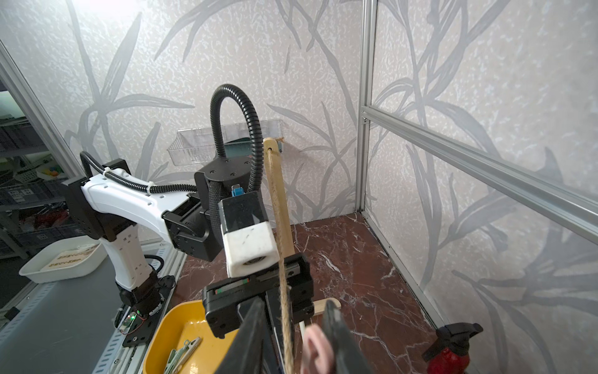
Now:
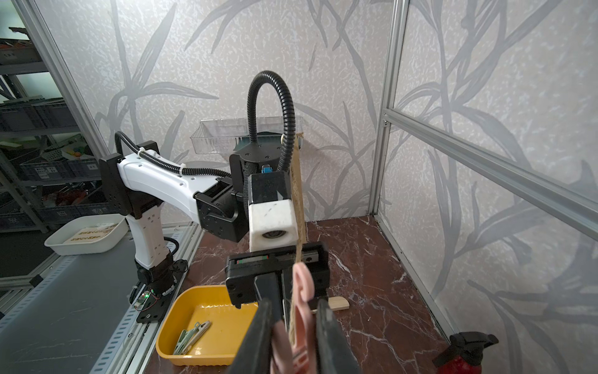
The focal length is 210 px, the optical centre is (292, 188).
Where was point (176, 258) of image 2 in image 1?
[162, 275]
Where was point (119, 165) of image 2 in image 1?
[83, 187]
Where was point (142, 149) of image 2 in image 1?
[107, 169]
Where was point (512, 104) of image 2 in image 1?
[479, 96]
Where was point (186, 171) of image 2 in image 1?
[154, 190]
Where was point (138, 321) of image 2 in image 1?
[125, 345]
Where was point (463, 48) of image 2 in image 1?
[431, 43]
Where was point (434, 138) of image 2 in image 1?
[410, 133]
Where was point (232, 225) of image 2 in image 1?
[203, 245]
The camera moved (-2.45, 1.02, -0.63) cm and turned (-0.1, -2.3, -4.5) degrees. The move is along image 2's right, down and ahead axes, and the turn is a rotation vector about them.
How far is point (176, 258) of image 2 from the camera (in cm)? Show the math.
Same point in image 1: (162, 275)
Lens distortion: small
With the camera's turn undone = (162, 275) rotated by (0.1, 2.3, 4.5) degrees = (167, 263)
Parallax in x = 167 - 176 = -9 px, too small to triangulate
Estimated depth ≈ 75.9 cm
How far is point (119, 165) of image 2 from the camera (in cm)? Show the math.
Same point in image 1: (83, 187)
Lens distortion: small
With the camera's turn undone = (83, 187) rotated by (0.1, 2.3, 4.5) degrees = (100, 171)
Parallax in x = 100 - 119 = -19 px
Pixels from centre = 100 - 292 = -192 px
Depth = (focal length * move right - pixels from centre * move ahead) / parallax = (210 * (-2.45) - (-192) * (-0.63)) / (-19) = (-514.5 - 120.96) / (-19) = -635.46 / (-19) = 33.4 cm
